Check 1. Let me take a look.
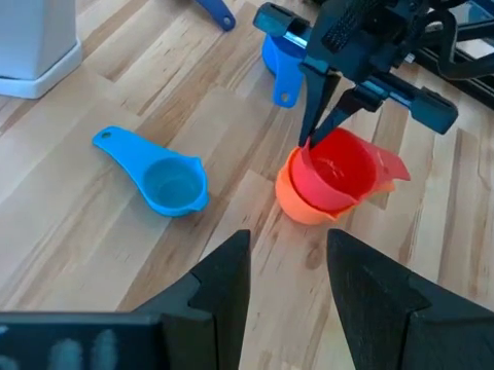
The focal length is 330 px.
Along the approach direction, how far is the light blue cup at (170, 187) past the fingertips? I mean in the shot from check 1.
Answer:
22.4 cm
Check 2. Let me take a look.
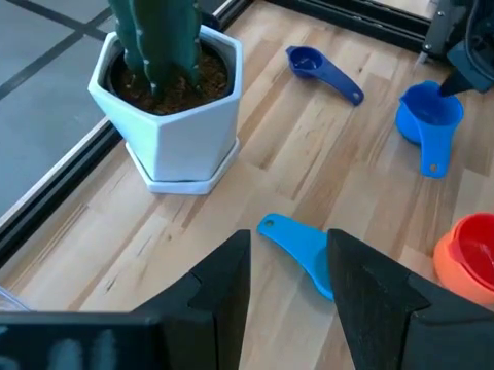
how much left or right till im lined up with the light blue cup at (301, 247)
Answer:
right: 2.9 cm
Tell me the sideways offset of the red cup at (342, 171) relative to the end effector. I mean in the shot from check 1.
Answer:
right: 7.2 cm
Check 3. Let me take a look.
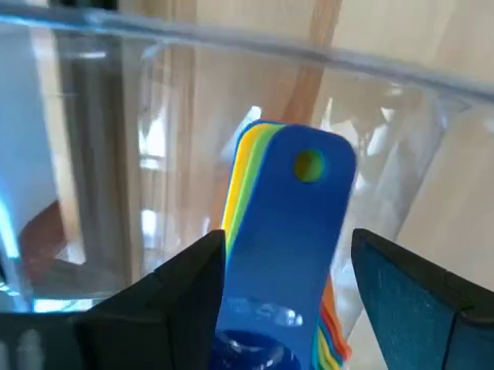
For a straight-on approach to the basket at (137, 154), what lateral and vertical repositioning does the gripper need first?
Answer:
left: 7.8 cm, then up: 1.1 cm
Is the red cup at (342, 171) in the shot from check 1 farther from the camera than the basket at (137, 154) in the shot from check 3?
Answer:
yes
